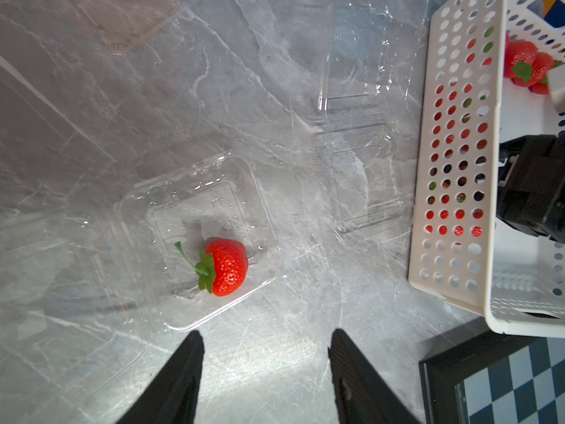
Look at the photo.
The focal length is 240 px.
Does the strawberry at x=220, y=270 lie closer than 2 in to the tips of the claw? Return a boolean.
false
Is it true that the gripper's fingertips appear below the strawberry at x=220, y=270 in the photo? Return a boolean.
true
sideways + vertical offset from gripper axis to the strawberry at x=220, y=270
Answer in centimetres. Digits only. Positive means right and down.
-3.6, 2.7
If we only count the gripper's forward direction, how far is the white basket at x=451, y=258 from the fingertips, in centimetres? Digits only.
11.7
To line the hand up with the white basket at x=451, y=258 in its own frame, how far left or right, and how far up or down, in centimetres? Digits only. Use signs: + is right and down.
17.1, 5.2
